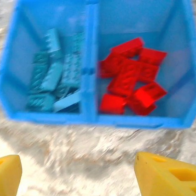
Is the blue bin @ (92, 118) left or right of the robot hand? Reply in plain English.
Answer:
Pretty sure it's right.
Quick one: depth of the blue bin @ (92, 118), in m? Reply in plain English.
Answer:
It's about 0.261m away.
